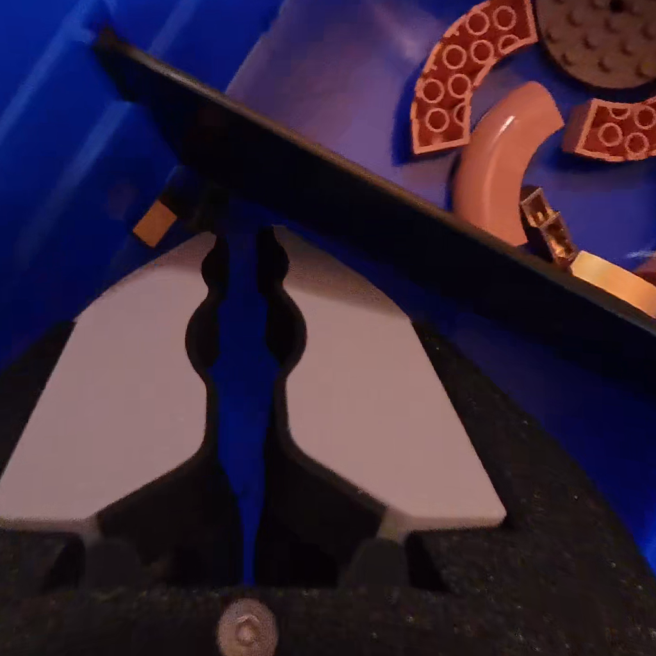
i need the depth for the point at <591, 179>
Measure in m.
About 0.164 m.
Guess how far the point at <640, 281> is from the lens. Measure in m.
It's roughly 0.159 m from the lens.
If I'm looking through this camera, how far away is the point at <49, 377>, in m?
It's roughly 0.078 m from the lens.
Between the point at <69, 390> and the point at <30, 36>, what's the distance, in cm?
~5.1 cm
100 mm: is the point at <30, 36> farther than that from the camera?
Nope.
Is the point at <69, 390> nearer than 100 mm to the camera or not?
Yep.
